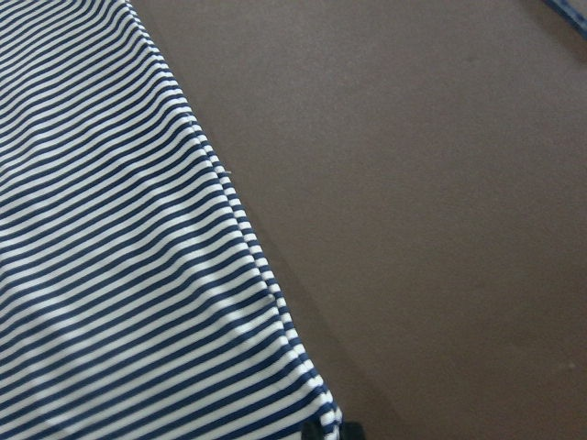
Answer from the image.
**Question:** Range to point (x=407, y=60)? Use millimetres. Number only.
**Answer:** 194

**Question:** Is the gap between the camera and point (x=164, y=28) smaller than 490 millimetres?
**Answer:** yes

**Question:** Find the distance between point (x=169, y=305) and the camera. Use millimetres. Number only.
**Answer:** 184

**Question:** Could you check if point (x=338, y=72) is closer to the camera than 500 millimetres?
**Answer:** yes

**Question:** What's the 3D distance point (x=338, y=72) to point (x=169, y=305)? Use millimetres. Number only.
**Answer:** 132

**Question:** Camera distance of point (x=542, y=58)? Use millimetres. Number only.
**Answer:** 180

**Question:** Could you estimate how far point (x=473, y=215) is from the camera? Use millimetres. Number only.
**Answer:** 168

